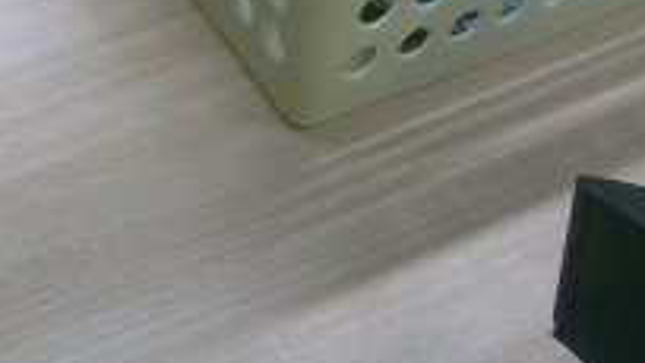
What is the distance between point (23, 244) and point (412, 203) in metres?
0.089

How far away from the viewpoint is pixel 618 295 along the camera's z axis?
9.4cm

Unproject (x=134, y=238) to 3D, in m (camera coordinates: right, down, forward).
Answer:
(-0.042, 0.013, 0.148)

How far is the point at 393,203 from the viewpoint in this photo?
0.164 metres

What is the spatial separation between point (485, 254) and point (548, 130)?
1.72 inches

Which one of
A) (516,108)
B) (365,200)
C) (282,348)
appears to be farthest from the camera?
(516,108)

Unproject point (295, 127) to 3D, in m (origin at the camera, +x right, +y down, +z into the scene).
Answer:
(-0.007, -0.014, 0.173)

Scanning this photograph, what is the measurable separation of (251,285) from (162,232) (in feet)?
0.077

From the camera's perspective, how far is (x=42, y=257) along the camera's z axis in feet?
0.466

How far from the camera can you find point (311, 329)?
14.2cm

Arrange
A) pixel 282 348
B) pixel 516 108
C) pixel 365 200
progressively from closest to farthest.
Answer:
pixel 282 348, pixel 365 200, pixel 516 108

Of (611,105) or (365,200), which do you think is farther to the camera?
(611,105)

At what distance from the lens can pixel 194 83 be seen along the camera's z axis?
17.8cm

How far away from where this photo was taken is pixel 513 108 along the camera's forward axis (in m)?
0.187

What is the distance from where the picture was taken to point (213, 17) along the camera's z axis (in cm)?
18.6

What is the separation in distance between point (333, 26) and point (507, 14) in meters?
0.059

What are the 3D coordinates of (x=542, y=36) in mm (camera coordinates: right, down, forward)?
(59, -40, 197)

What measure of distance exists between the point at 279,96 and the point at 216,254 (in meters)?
0.043

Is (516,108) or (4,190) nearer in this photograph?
(4,190)

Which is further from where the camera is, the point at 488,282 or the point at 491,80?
the point at 491,80

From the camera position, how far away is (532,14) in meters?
0.184

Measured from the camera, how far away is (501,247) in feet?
0.527
